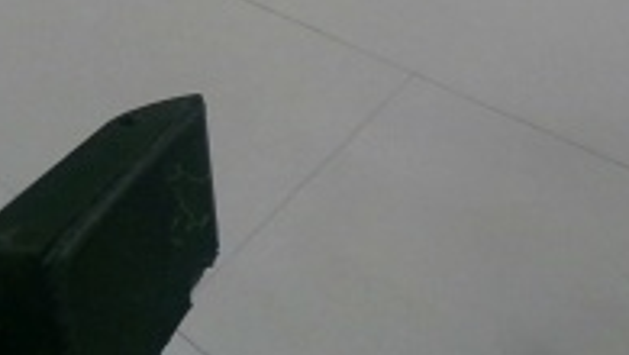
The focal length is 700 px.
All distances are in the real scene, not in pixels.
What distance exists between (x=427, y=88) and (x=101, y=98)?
0.099 metres

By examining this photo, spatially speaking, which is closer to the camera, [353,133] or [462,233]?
[462,233]

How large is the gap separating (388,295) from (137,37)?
0.132 meters

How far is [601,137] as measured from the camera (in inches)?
6.79

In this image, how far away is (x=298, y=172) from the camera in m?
0.189

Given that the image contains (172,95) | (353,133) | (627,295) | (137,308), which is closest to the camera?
(137,308)

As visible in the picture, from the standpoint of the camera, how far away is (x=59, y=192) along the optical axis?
0.245ft

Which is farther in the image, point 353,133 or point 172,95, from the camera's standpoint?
point 172,95

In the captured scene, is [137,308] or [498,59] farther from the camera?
[498,59]

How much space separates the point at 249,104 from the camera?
0.209 m

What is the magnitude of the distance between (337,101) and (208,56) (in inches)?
1.97

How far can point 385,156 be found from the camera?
0.608ft

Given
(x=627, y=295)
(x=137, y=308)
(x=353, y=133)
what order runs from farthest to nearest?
1. (x=353, y=133)
2. (x=627, y=295)
3. (x=137, y=308)

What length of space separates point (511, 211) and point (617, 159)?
31mm

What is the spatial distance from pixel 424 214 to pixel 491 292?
0.026 metres

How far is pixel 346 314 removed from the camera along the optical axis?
160 millimetres

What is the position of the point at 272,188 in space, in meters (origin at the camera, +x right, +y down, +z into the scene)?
(-0.010, 0.003, 0.188)

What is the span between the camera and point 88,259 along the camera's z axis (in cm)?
7.0

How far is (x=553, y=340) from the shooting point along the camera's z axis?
0.145 meters

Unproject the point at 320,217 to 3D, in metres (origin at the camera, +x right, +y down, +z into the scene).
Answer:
(0.002, 0.010, 0.178)

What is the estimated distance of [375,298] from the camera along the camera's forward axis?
0.161 meters

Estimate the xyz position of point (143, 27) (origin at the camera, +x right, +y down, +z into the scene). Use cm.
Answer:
(-5.6, -5.1, 24.4)
